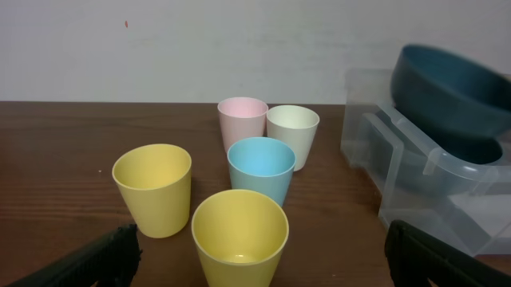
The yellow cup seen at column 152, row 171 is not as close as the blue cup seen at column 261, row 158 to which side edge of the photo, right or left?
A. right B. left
A
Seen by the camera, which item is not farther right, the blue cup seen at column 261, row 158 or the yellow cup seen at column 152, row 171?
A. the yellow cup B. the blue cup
A
